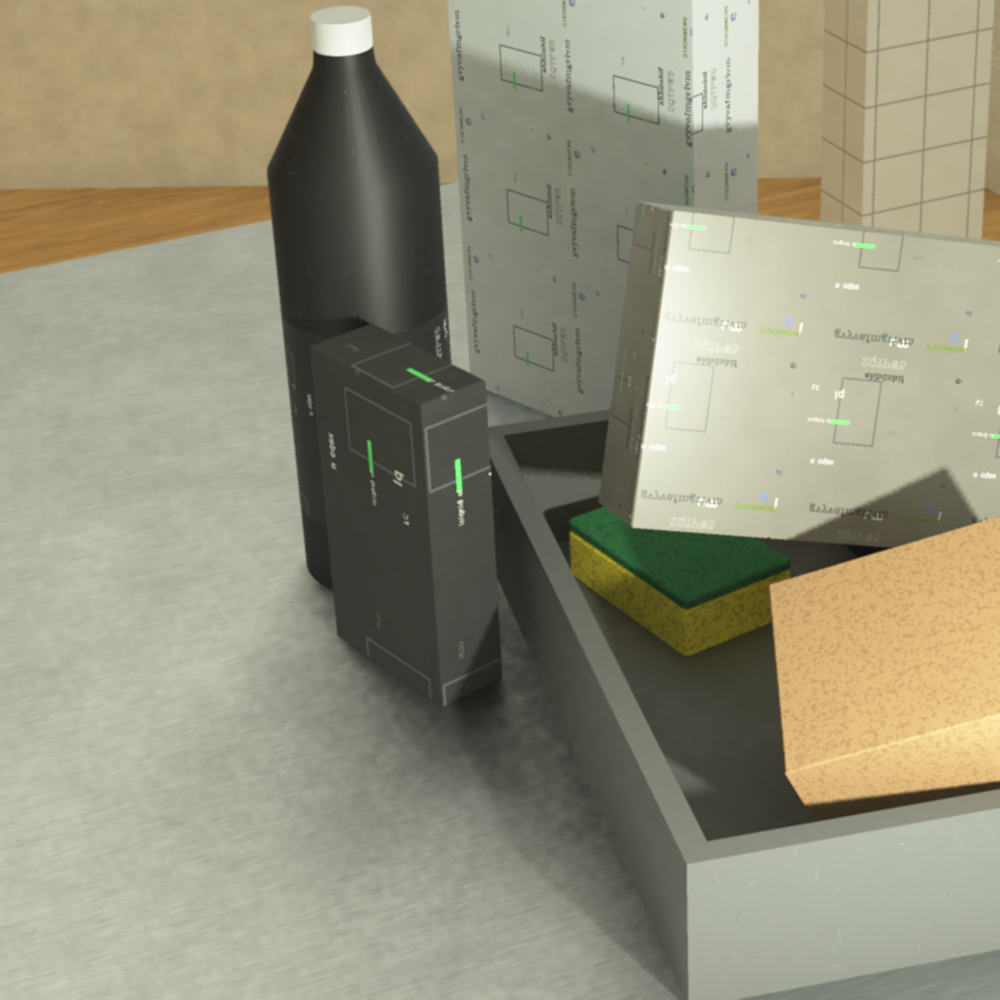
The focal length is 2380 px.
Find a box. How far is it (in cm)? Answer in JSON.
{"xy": [409, 510], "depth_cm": 115.6}
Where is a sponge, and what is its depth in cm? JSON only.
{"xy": [677, 578], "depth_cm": 122.3}
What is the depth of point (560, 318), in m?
1.43
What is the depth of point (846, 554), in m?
1.30
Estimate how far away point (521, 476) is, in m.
1.25
